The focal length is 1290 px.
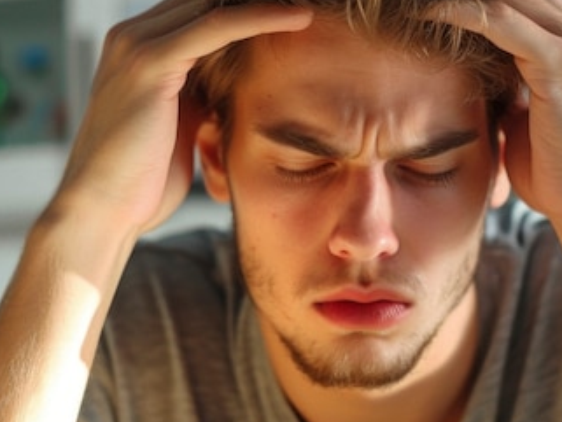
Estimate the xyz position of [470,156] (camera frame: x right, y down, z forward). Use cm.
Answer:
(16, -4, 105)

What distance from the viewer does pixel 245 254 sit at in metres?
1.09

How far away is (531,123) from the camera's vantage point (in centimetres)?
105

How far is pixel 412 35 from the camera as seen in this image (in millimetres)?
1026

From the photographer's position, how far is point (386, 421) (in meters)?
1.12

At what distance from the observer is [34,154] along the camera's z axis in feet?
7.84

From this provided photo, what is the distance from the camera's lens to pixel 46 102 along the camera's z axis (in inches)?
96.4

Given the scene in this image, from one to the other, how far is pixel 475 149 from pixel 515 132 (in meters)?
0.08

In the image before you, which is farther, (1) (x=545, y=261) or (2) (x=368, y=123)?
(1) (x=545, y=261)

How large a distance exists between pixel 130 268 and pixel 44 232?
19 centimetres

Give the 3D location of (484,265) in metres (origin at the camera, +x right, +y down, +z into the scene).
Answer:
(0.19, 0.05, 1.21)

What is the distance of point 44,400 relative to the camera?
102 cm

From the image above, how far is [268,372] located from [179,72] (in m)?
0.29

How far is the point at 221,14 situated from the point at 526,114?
11.3 inches

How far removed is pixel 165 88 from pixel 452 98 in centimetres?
24

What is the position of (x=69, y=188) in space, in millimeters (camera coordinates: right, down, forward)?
(-182, -20, 1118)

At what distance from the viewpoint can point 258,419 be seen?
1165 mm

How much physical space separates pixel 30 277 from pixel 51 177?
131 cm

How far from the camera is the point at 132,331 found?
48.1 inches
